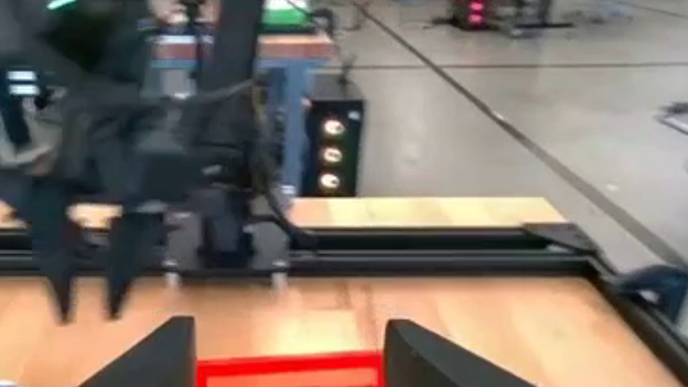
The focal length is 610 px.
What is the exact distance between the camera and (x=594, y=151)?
3.699 metres

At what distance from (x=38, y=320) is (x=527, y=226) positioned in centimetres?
52.1

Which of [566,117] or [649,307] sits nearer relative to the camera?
[649,307]

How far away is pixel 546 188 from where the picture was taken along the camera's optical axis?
3.150 m

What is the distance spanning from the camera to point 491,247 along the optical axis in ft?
2.252

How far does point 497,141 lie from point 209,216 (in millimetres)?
3318

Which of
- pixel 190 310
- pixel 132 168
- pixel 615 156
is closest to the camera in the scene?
pixel 132 168

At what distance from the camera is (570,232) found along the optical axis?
0.704m

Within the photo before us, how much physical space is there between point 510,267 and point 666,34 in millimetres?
5635

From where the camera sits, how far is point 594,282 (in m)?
0.647

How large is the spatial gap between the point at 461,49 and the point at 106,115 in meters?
5.381

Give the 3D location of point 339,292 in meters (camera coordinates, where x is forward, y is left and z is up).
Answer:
(0.599, 0.006, -0.097)

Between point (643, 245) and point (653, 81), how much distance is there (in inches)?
108.14

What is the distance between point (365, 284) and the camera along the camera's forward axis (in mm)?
618

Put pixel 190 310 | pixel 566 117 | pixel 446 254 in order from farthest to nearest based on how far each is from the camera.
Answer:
1. pixel 566 117
2. pixel 446 254
3. pixel 190 310

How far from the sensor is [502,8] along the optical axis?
560.0cm

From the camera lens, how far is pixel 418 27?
222.36 inches

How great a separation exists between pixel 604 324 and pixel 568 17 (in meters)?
5.724

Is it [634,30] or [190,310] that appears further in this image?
[634,30]

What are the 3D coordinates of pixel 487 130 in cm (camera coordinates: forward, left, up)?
(390.8, -83.9, 37.0)

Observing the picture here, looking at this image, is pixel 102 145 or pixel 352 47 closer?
pixel 102 145

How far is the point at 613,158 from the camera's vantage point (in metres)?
3.592

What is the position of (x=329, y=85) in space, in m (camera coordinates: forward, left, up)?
(2.889, 0.079, 0.495)
